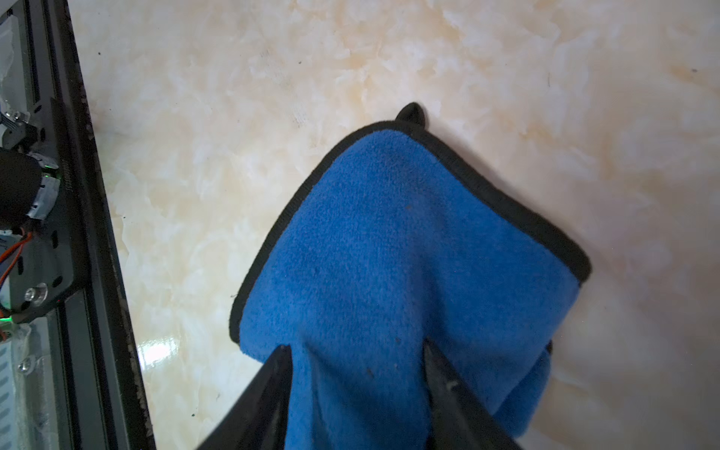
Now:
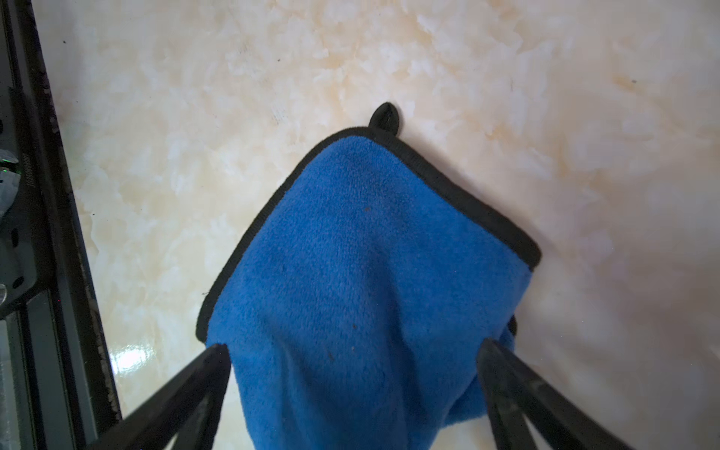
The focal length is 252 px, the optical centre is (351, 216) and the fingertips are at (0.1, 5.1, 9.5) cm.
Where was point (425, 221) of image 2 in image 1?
[463, 227]
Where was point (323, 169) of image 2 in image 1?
[357, 163]
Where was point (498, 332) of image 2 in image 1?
[540, 350]
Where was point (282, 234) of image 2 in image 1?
[313, 234]
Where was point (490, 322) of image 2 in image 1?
[537, 340]
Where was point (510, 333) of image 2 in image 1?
[547, 352]
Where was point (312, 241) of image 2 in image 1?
[348, 241]
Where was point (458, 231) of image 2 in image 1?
[502, 239]
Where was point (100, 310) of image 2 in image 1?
[130, 309]
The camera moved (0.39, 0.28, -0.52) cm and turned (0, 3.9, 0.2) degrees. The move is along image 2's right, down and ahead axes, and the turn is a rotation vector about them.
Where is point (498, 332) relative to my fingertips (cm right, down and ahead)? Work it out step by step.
Same point in image 1: (540, 350)
Lens distortion: small
With the camera's turn undone = (540, 350) rotated by (0, -3.9, -0.2) degrees = (515, 343)
Disparity in x = 515 - 498 = 17 px
Pixels from centre = 515 - 351 = 164 px
Depth = (focal length * move right - pixels from centre * move ahead) / disparity = (252 * 0.39 - 164 * (-0.52)) / 17 = (98.28 - (-85.28)) / 17 = 183.56 / 17 = 10.8 cm
Right of the camera: about 6.3 cm
Down from the camera: about 4.6 cm
From the fingertips = (right, down, depth) - fingertips = (6.3, 4.6, 10.8) - (0.1, 5.1, 9.5) = (6.2, -0.5, 1.3) cm
Is that point where the fingertips would close? no
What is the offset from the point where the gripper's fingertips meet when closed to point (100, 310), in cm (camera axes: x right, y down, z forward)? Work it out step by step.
Same point in image 1: (130, 309)
Lens distortion: small
With the camera's turn undone = (130, 309) rotated by (0, -3.9, -0.2) degrees = (98, 316)
Disparity in y = 316 - 310 = 6 px, too small to triangulate
Depth: about 19.0 cm
Right of the camera: about -18.9 cm
Down from the camera: about 6.6 cm
From the fingertips = (right, down, depth) - fingertips = (-18.9, 6.6, 19.0) - (0.1, 5.1, 9.5) = (-19.0, 1.5, 9.5) cm
Is that point where the fingertips would close? no
